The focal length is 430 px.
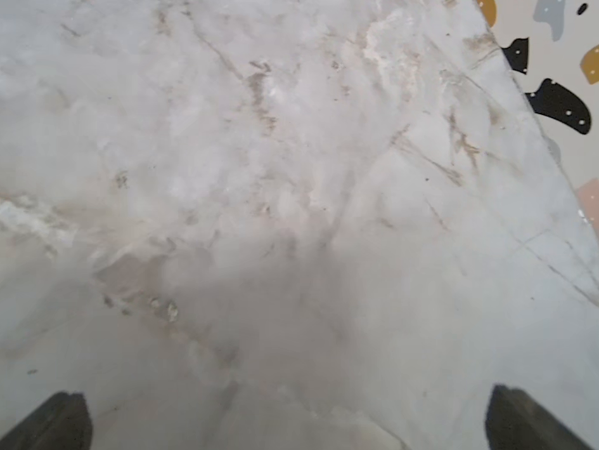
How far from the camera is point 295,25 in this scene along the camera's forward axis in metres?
0.203

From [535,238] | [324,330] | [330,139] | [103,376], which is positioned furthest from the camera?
[535,238]

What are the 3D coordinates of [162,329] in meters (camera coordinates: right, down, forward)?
(-0.043, 0.030, 0.139)

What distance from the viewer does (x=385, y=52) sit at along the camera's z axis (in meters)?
0.220

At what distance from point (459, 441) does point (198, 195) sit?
0.407ft

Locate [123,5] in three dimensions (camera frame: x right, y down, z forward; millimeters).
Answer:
(-76, -88, 172)

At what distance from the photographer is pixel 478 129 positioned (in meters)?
0.223

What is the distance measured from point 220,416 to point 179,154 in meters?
0.085

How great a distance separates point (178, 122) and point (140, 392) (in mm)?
89

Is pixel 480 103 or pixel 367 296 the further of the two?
pixel 480 103

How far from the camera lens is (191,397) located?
0.446ft

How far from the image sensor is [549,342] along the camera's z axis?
192 mm

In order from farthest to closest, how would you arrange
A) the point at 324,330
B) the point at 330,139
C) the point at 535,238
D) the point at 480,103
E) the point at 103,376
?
1. the point at 480,103
2. the point at 535,238
3. the point at 330,139
4. the point at 324,330
5. the point at 103,376

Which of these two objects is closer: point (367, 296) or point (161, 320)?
point (161, 320)

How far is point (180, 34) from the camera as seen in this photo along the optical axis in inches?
6.99

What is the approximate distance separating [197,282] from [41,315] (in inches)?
1.81

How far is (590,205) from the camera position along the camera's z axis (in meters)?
0.297

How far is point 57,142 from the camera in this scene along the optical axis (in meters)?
0.145

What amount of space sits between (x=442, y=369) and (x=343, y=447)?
48 millimetres

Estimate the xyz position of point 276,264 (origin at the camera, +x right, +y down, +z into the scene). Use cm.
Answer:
(-0.9, 1.3, 15.9)

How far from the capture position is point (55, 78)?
15.2 cm

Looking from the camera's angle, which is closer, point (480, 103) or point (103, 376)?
point (103, 376)

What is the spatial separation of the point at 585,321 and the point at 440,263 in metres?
0.077
